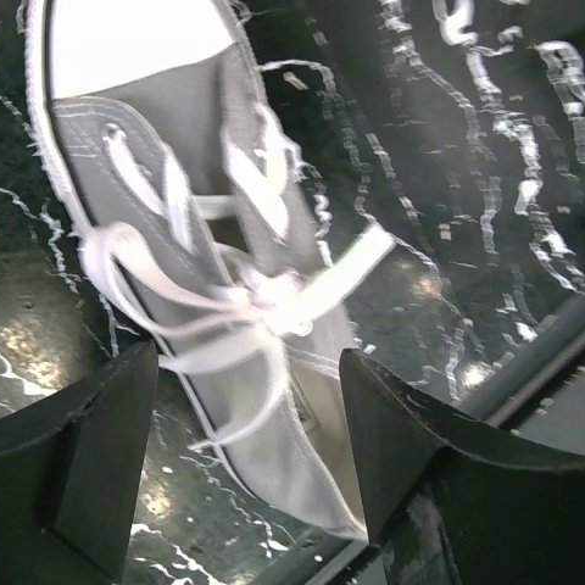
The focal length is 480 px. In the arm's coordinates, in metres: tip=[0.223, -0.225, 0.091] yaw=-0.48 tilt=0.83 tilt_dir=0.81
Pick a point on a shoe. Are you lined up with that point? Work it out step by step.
Shoe: at (165, 146)
Where the gripper would land, going straight down: (242, 352)
Gap right in the picture ≈ -0.023 m
Gap up in the picture ≈ 0.069 m
Picture right, in the arm's axes = (cos(yaw), sin(yaw)) = (cos(-0.48), sin(-0.48)) = (0.887, -0.462)
Picture up, in the arm's axes = (-sin(yaw), cos(yaw)) = (0.462, 0.887)
Move = gap right * picture right + gap up * picture up = -0.023 * (0.887, -0.462) + 0.069 * (0.462, 0.887) = (0.011, 0.072) m
Target = tip + move = (0.223, -0.225) + (0.011, 0.072) = (0.234, -0.153) m
Length of the move = sqrt(0.011^2 + 0.072^2) = 0.073 m
Lined up (within 0.02 m)? 0.073 >= 0.02, so no
